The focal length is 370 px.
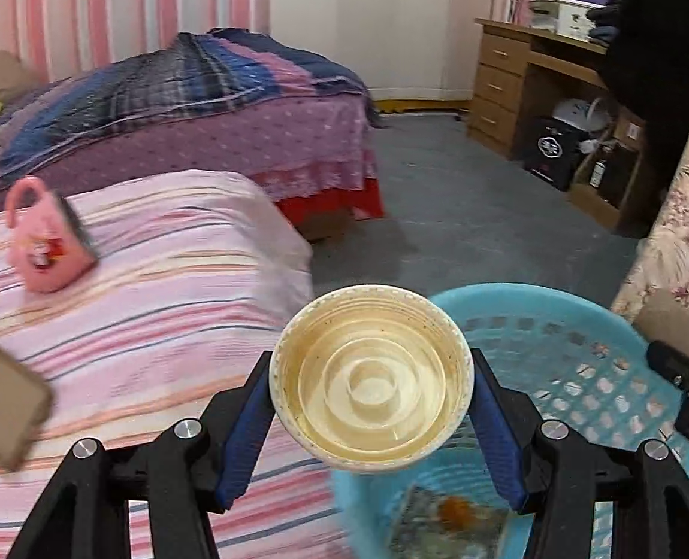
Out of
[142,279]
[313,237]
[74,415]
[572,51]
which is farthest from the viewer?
[572,51]

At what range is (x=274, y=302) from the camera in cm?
28.3

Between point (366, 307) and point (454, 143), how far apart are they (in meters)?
2.031

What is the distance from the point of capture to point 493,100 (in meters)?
1.716

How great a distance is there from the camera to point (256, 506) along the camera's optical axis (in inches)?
5.82

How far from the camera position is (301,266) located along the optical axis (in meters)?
0.519

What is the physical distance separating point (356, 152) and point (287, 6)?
150.7cm

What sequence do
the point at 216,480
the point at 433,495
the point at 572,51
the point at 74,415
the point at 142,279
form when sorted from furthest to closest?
1. the point at 572,51
2. the point at 433,495
3. the point at 142,279
4. the point at 74,415
5. the point at 216,480

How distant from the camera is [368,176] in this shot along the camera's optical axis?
36.14 inches

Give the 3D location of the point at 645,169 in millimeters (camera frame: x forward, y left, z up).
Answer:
(1037, -1162, 422)

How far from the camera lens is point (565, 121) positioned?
1477 mm

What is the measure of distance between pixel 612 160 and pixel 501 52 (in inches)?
32.17

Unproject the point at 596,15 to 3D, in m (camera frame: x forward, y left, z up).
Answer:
(0.962, -1.022, 1.093)

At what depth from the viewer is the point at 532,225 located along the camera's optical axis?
1.266m

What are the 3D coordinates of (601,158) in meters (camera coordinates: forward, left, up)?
(1.289, -1.130, 0.530)

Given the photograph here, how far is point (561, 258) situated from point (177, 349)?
48.86 inches

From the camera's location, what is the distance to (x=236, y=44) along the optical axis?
4.787ft

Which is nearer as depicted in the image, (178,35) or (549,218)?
(549,218)

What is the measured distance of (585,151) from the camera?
53.75 inches

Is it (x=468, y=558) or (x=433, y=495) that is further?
(x=433, y=495)

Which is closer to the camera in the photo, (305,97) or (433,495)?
(433,495)

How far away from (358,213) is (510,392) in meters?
0.965

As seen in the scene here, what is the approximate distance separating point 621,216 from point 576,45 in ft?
2.512
